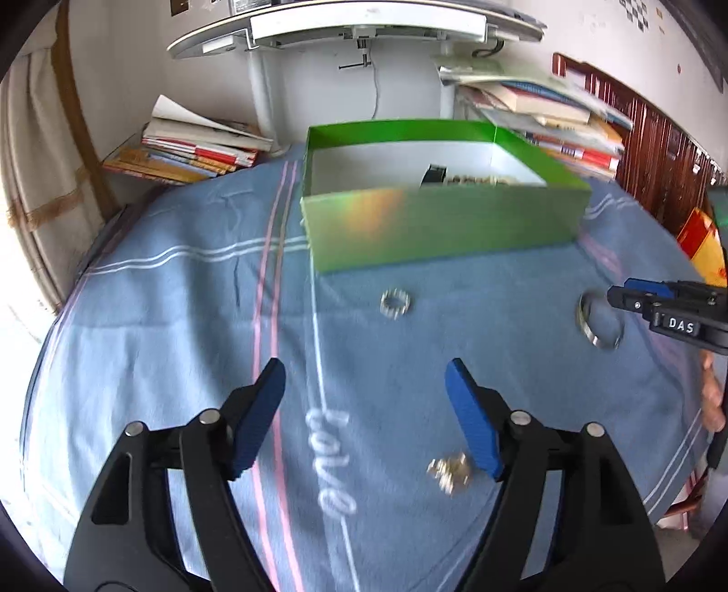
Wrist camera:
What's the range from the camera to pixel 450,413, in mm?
It's about 152 millimeters away.
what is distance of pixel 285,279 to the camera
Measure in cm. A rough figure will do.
Somewhere near 23 centimeters.
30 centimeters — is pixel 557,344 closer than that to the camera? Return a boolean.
True
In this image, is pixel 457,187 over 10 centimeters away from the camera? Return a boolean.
True
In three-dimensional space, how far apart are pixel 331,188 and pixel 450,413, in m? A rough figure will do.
The distance is about 0.29 meters.
